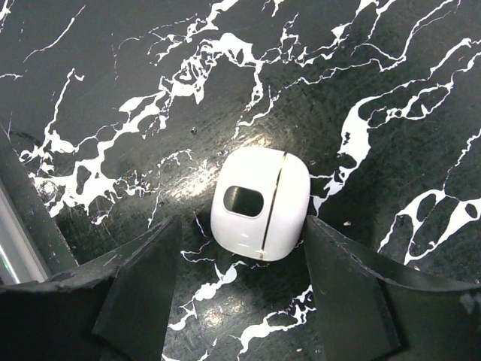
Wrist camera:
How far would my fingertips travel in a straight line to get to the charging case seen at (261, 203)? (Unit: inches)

About 0.8 in from the charging case seen at (261, 203).

